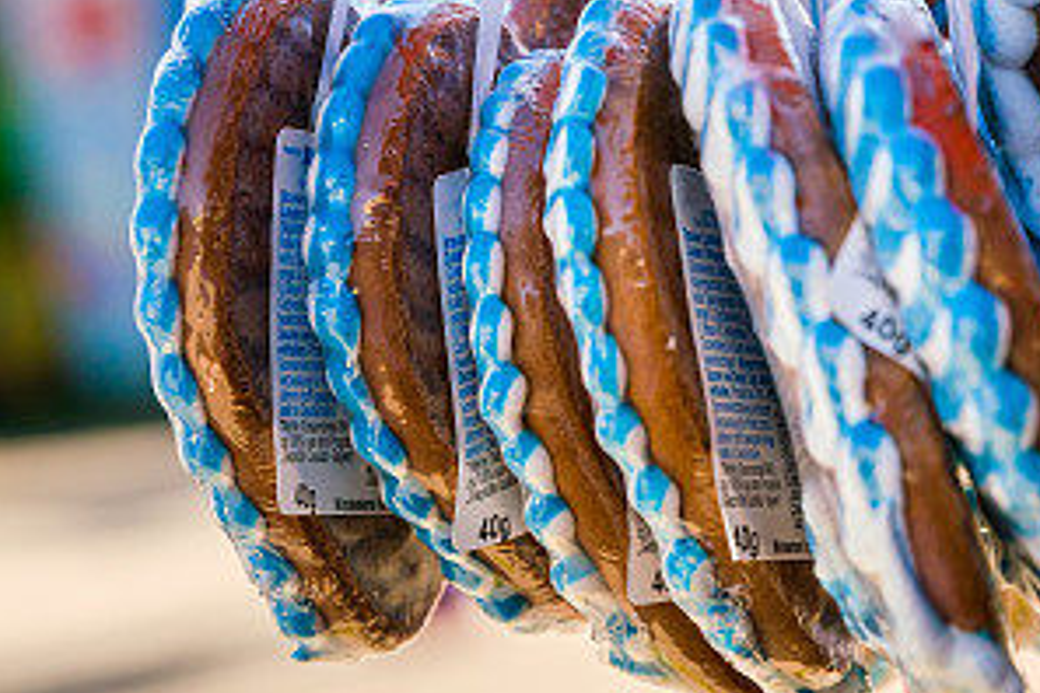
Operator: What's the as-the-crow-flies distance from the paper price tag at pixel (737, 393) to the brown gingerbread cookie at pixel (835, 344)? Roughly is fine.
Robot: 3 centimetres
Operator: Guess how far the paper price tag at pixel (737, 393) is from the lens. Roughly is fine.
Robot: 44 centimetres
